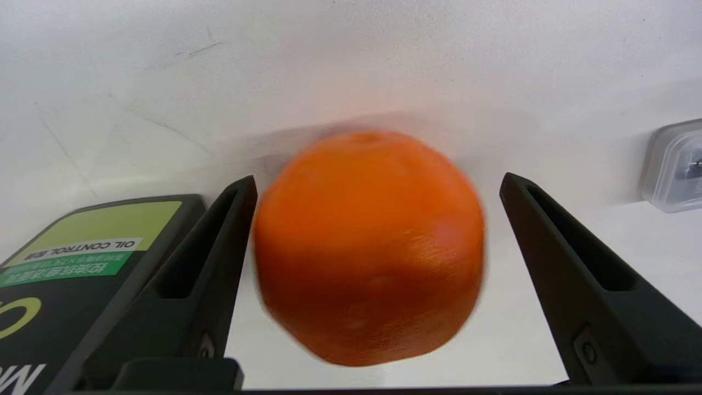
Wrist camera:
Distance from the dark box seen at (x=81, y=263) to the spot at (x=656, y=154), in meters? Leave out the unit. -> 0.222
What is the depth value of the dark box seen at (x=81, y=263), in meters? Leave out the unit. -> 0.115
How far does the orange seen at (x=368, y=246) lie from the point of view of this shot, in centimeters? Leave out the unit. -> 8.3
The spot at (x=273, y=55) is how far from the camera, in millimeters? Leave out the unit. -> 124
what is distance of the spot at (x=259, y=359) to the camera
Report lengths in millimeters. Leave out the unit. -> 211
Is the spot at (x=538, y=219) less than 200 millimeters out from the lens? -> Yes
